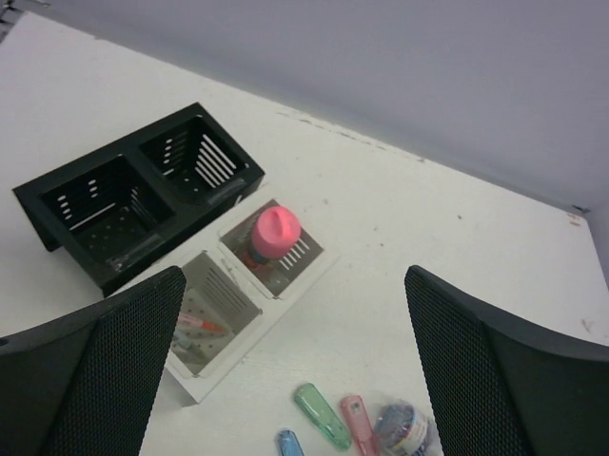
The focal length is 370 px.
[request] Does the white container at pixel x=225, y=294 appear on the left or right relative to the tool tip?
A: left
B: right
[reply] A
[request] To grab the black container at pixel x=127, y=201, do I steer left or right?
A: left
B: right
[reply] A
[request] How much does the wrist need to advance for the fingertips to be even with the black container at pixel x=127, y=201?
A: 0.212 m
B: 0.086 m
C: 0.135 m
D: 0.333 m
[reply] A
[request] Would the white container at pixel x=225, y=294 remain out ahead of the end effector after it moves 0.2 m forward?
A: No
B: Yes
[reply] A
